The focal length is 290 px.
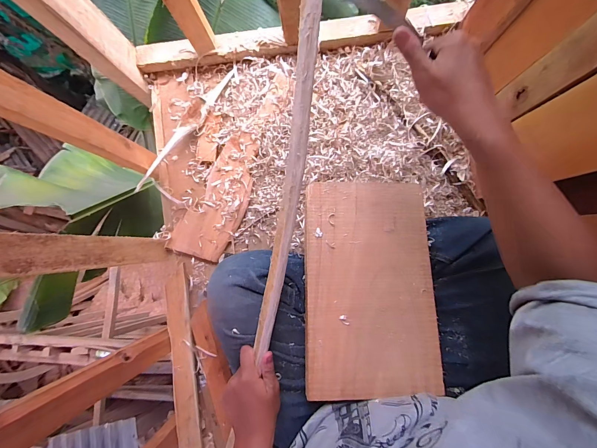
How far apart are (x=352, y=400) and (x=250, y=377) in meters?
0.150

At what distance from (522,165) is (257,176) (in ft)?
1.619

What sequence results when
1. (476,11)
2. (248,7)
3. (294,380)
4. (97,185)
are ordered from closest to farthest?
(294,380) < (476,11) < (97,185) < (248,7)

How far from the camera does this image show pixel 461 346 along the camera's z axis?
452mm

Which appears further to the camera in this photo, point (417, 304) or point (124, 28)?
point (124, 28)

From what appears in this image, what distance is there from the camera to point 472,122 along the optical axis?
0.298 meters

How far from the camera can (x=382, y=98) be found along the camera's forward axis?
65.0 cm

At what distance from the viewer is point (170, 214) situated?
688mm

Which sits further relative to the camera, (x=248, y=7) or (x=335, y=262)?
(x=248, y=7)

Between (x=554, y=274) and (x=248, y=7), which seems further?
(x=248, y=7)

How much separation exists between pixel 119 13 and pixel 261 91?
1.144 metres

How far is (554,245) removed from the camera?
0.288 metres

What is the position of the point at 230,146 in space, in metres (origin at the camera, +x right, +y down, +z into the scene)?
(-0.155, -0.176, 0.662)

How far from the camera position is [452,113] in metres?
0.306

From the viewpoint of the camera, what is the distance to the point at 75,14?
1.638ft

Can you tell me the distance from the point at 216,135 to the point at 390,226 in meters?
0.443

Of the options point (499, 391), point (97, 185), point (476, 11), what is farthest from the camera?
point (97, 185)

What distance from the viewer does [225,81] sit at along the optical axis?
2.231ft

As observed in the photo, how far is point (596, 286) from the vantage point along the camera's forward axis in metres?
0.270

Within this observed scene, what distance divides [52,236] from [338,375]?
0.444 m

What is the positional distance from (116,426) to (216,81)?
5.682ft

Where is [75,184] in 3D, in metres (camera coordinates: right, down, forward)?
(-0.782, -0.140, 1.027)

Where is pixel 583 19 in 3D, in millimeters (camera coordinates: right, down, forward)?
(346, -247, 355)
